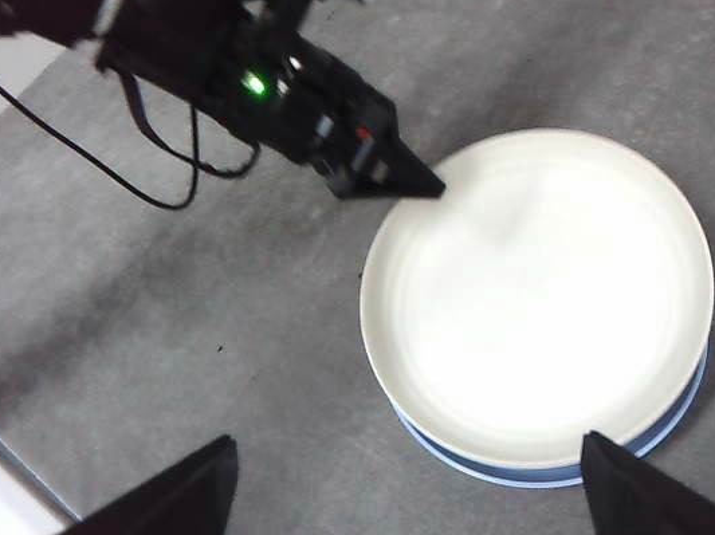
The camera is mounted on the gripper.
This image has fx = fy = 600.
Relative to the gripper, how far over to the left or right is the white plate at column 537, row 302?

79 mm to the right

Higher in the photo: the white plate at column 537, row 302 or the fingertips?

the white plate at column 537, row 302

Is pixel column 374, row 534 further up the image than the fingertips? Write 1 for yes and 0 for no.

0

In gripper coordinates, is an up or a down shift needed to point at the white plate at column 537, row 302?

down

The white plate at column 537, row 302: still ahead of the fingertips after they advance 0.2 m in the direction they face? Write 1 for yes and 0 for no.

1

